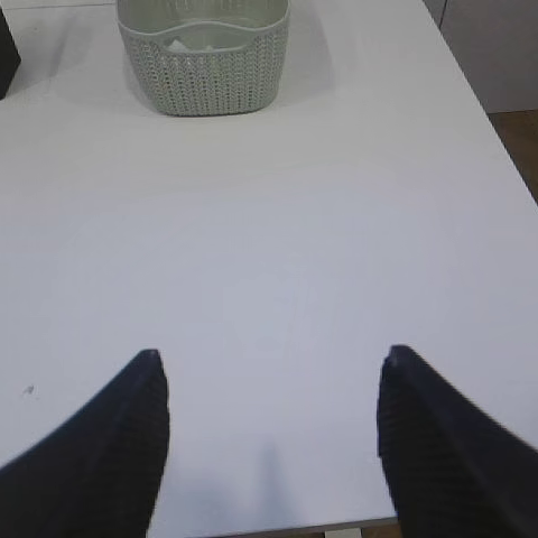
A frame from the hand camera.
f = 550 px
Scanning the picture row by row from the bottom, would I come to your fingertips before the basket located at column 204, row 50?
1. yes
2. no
1.

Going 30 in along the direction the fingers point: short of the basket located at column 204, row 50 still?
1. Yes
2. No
2.

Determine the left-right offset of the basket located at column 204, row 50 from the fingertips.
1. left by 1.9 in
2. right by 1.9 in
1.

